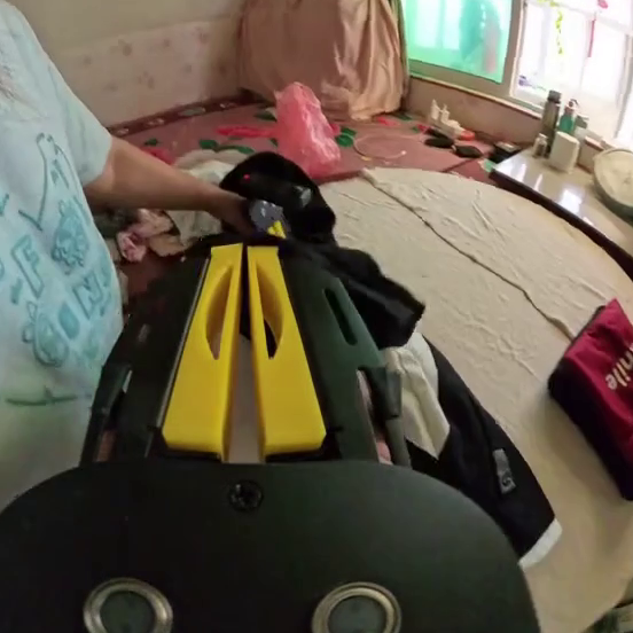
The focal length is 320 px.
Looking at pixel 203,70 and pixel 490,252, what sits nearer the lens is pixel 490,252.
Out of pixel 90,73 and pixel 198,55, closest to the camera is pixel 90,73.
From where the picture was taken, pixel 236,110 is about 174 cm away.
